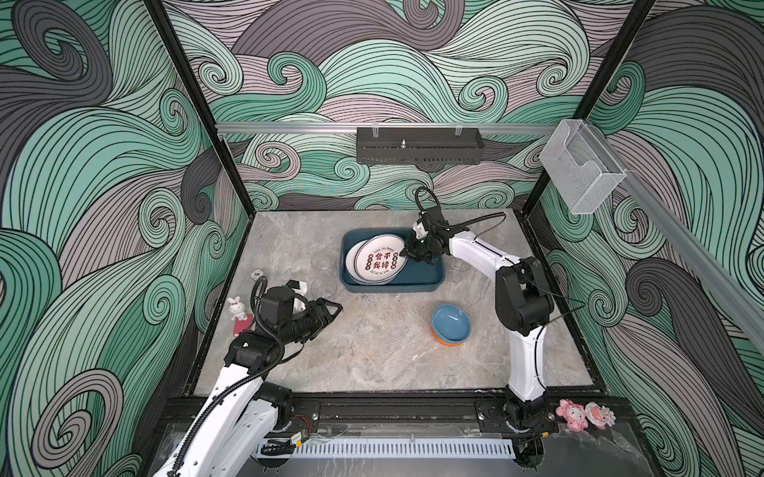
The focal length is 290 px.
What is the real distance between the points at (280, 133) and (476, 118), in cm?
68.3
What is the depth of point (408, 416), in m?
0.762
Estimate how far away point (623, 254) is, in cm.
80.7
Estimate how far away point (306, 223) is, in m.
1.208
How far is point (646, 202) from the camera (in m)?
0.702
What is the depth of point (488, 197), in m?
1.253
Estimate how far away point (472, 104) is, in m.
0.940
